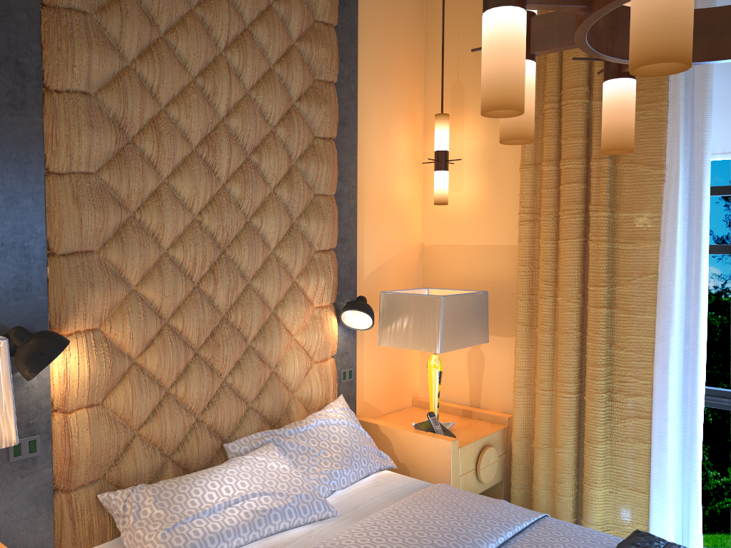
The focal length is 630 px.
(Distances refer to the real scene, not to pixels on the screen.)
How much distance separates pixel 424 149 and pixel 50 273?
8.21ft

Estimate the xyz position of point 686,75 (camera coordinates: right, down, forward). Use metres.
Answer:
(1.51, -1.00, 2.99)

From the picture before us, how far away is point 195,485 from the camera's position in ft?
8.26

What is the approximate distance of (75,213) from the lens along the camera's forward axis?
7.55 ft

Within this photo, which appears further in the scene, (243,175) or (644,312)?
(644,312)

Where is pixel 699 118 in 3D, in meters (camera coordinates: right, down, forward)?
(1.56, -0.79, 2.96)

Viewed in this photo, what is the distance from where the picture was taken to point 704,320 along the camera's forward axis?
302cm

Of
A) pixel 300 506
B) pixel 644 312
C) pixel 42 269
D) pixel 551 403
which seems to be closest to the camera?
pixel 42 269

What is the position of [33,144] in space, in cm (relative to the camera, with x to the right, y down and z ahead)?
(-117, -50, 222)

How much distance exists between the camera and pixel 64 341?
2165 mm

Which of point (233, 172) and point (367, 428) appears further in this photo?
point (367, 428)

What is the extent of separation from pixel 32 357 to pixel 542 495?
2.62 meters

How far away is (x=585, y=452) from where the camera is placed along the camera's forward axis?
10.7 ft

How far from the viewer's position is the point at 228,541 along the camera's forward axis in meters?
2.32

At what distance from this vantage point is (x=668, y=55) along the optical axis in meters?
0.91

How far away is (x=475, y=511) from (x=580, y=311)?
4.08 feet

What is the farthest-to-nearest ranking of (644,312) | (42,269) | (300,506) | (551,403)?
(551,403), (644,312), (300,506), (42,269)

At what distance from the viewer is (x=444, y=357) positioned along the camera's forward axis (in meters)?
4.06

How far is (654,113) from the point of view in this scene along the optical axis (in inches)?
119

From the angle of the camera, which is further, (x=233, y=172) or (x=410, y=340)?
(x=410, y=340)

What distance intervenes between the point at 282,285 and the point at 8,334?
1.24 meters

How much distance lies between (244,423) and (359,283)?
1.10m

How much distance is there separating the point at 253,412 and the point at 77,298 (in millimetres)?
1030
